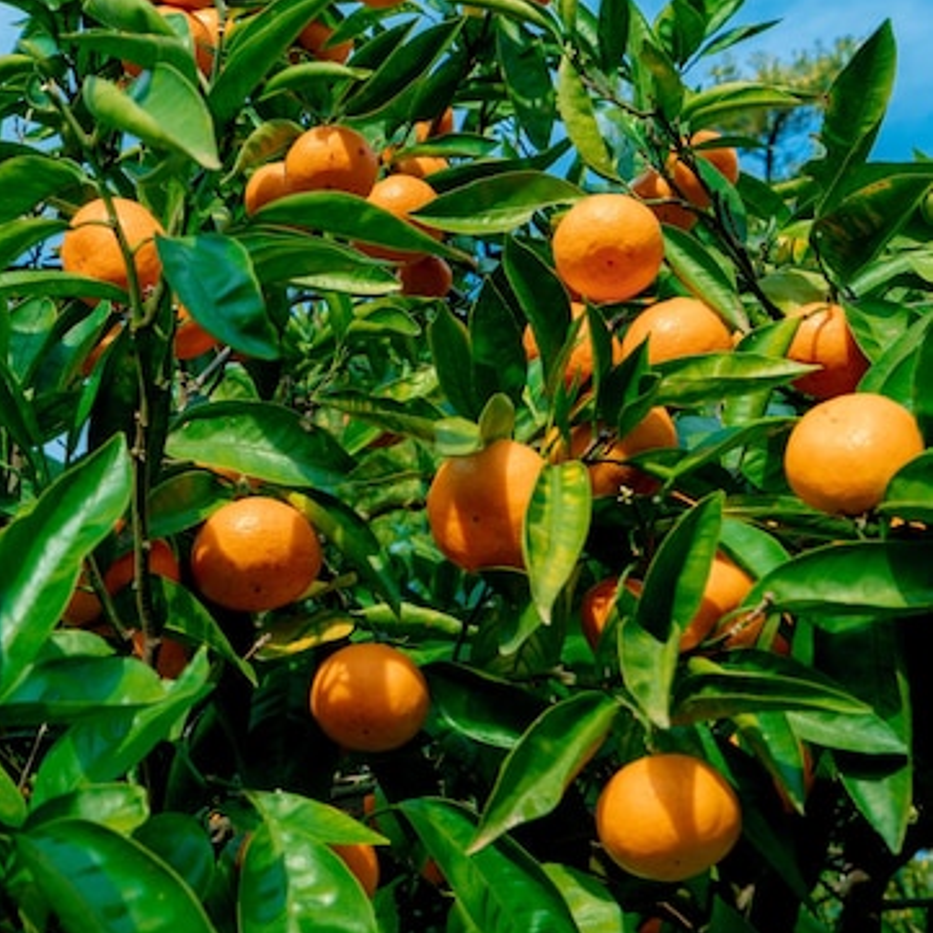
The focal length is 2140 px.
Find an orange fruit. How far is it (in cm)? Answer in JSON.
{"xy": [668, 817], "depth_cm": 83.8}
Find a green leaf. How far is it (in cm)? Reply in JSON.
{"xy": [523, 926], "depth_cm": 83.3}
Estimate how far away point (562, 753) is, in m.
0.836
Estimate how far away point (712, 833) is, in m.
0.839
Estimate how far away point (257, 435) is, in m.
0.936
